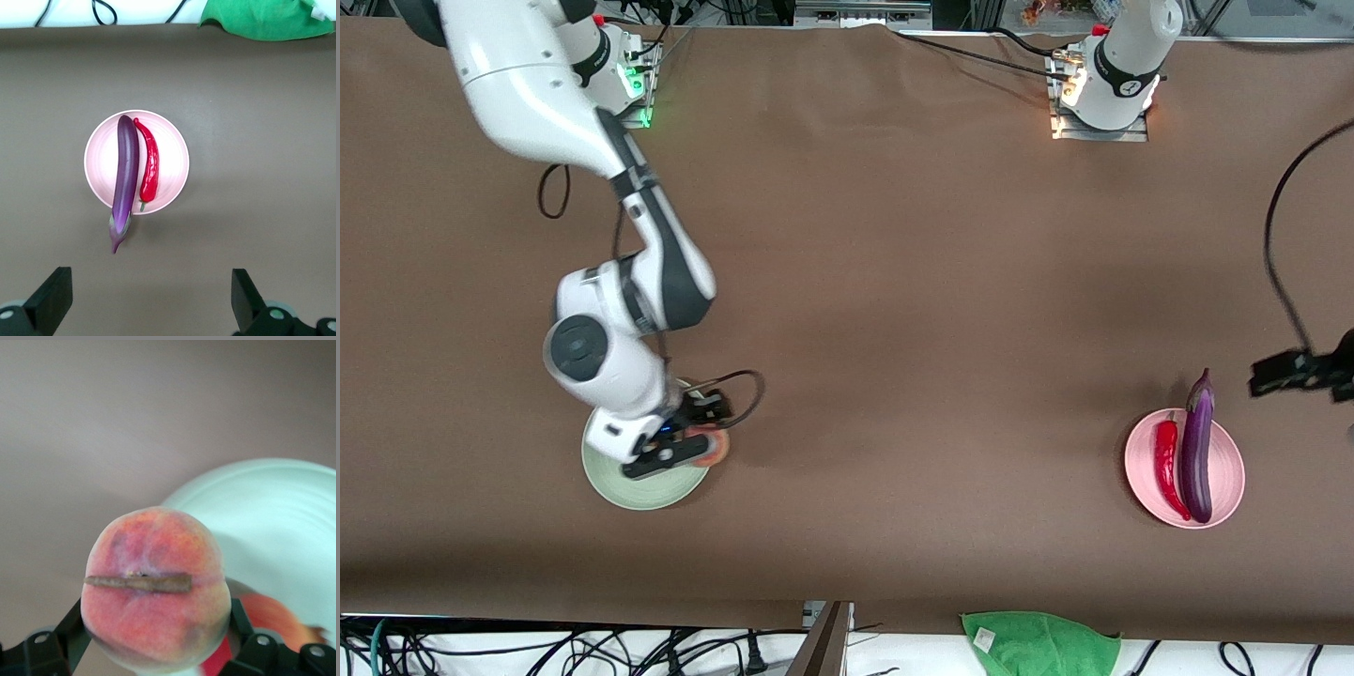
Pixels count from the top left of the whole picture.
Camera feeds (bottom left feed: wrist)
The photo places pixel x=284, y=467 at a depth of 21.7 centimeters.
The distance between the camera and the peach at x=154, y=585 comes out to 12.4 centimeters.
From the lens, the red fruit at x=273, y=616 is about 18.3 centimeters away.
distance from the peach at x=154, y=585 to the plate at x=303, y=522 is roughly 15.4 centimeters
